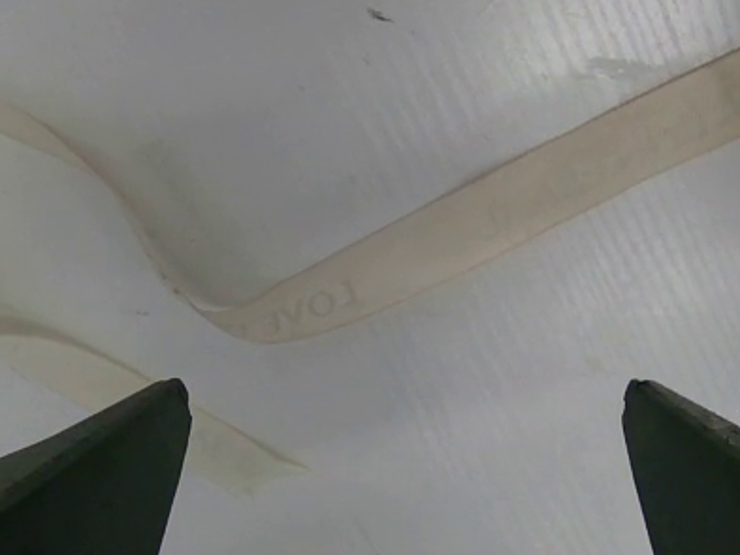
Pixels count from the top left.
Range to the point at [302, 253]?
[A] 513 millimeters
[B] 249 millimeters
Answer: [B] 249 millimeters
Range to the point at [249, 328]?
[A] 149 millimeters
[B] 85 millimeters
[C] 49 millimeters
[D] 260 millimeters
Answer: [D] 260 millimeters
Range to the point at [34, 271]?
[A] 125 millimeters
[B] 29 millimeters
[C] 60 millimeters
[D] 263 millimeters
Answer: [D] 263 millimeters
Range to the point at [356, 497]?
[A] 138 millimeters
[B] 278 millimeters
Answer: [B] 278 millimeters
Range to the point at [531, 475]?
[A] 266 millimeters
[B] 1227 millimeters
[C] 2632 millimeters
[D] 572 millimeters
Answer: [A] 266 millimeters
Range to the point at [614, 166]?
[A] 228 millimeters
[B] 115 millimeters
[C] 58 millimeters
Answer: [A] 228 millimeters
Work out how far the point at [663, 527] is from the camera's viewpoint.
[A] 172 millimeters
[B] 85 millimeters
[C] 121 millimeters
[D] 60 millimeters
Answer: [C] 121 millimeters
